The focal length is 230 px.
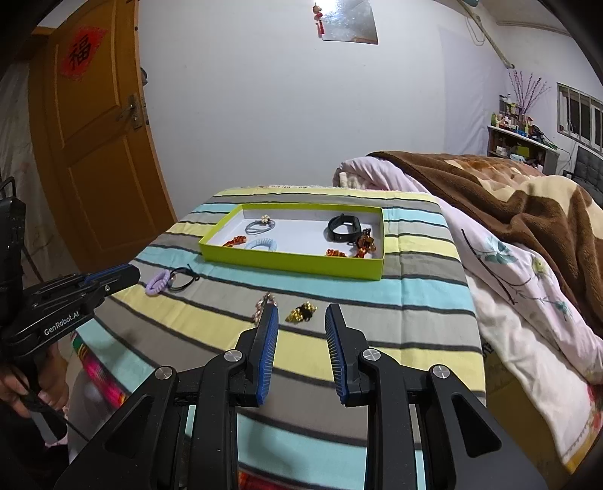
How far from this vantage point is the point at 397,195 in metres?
0.486

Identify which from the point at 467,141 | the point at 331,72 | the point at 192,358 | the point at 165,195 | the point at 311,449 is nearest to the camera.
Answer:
the point at 311,449

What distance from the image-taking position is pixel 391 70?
3.652ft

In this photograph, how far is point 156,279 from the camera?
0.332 metres

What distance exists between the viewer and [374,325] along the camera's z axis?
0.760ft

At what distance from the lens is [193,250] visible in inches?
15.45

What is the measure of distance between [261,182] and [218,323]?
1296mm

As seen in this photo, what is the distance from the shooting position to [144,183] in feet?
3.116

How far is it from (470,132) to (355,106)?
121.2 centimetres

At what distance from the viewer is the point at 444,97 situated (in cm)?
125.4

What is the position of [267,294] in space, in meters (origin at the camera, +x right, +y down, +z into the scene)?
(-0.040, 0.052, 0.284)

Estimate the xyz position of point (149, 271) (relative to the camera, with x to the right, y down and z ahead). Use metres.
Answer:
(-0.275, 0.033, 0.358)

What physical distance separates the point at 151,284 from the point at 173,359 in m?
0.164

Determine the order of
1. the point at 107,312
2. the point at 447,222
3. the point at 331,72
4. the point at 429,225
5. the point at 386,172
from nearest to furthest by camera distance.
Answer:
1. the point at 107,312
2. the point at 429,225
3. the point at 447,222
4. the point at 386,172
5. the point at 331,72

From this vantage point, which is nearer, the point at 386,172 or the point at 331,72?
the point at 386,172

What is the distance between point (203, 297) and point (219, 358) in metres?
0.246

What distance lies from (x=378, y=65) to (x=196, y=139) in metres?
1.277

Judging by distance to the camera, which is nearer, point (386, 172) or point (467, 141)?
point (386, 172)

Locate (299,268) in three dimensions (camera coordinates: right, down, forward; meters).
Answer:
(-0.001, 0.021, 0.310)

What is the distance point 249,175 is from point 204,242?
113.8 centimetres

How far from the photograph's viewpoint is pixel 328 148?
4.538 feet

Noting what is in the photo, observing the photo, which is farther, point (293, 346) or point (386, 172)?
point (386, 172)

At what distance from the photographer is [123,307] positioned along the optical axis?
0.283 m
